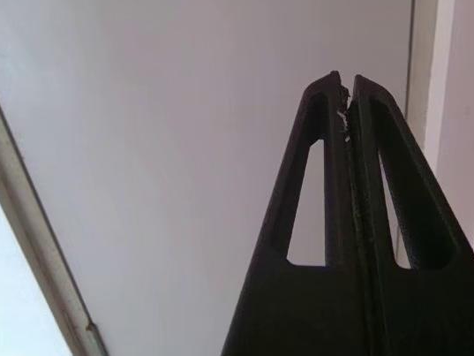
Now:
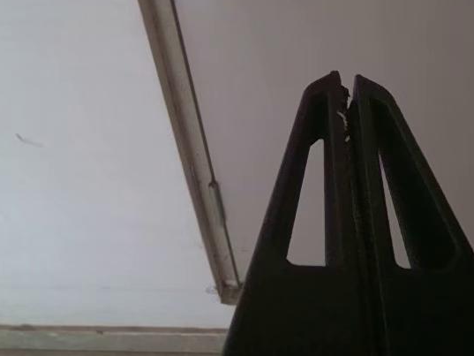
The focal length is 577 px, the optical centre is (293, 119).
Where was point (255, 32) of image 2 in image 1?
[112, 172]
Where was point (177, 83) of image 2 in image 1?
[37, 235]
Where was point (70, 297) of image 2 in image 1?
out of view
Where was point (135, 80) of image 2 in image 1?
out of view
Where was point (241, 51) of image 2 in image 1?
[100, 193]
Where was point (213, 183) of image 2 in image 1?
[90, 326]
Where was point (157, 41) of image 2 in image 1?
[9, 199]
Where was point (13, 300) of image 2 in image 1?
out of view
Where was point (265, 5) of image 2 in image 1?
[118, 147]
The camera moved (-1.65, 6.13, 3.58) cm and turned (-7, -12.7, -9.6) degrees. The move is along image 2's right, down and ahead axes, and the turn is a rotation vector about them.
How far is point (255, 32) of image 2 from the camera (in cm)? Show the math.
Same point in image 1: (112, 172)
Lens distortion: small
Without the rotation = (112, 172) rotated by (7, 12.7, 9.6) degrees = (245, 82)
Shift in y = 82 - 32 = 50 px
Pixels from centre = 82 - 119 = -37 px
Depth = (focal length * move down - pixels from centre * move ahead) / shift = (577 * 6.13 - (-37) * 3.58) / 50 = (3537.01 - (-132.46)) / 50 = 3669.47 / 50 = 73.4 cm
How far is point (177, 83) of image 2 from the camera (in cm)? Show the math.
Same point in image 1: (37, 235)
Lens distortion: small
Without the rotation = (37, 235) rotated by (7, 12.7, 9.6) degrees = (172, 127)
Shift in y = 127 - 83 = 44 px
Pixels from centre = 127 - 119 = 8 px
Depth = (focal length * move down - pixels from centre * move ahead) / shift = (577 * 6.13 - 8 * 3.58) / 44 = (3537.01 - 28.64) / 44 = 3508.37 / 44 = 79.7 cm
